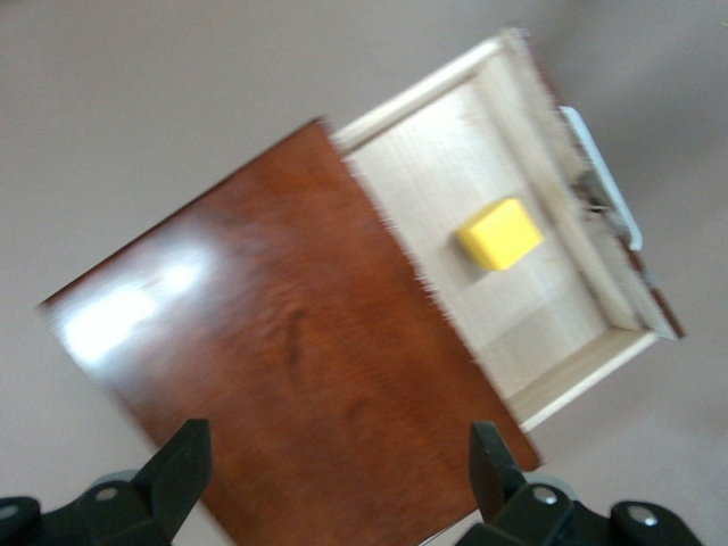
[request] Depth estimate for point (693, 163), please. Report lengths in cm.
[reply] I'd say 57.5 centimeters.
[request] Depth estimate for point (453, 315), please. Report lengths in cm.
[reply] I'd say 46.5 centimeters.
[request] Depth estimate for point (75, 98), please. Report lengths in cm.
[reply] I'd say 50.8 centimeters.
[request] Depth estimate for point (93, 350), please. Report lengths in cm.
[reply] I'd say 33.8 centimeters.
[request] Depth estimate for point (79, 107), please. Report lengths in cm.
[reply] I'd say 50.9 centimeters.
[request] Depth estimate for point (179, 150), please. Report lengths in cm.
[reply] I'd say 52.4 centimeters.
